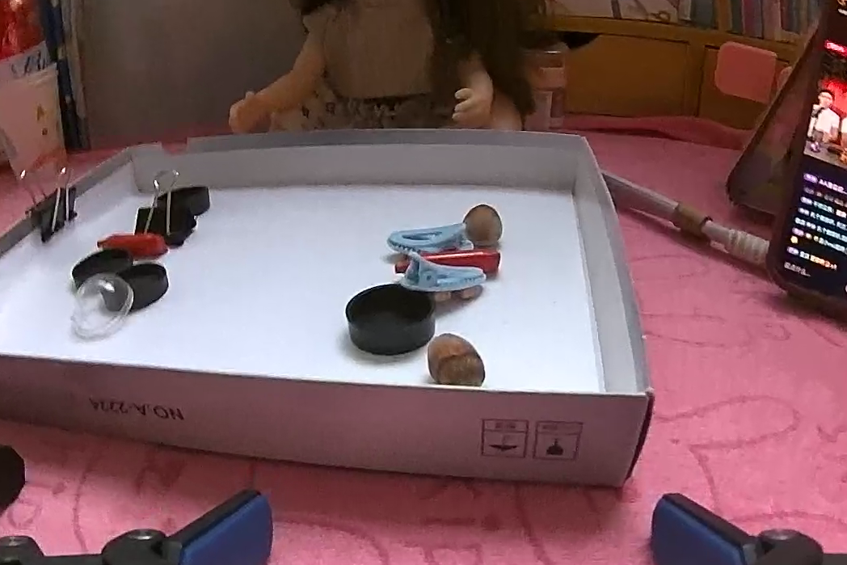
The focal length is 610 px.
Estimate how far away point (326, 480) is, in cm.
17.3
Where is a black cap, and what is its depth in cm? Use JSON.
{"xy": [391, 318], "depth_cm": 22.0}
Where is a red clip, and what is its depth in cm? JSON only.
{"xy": [454, 259], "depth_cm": 26.0}
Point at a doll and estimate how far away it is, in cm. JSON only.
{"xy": [386, 0], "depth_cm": 35.7}
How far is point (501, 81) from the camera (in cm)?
38.8
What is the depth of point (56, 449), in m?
0.175
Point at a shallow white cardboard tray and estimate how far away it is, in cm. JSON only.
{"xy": [281, 432], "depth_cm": 16.7}
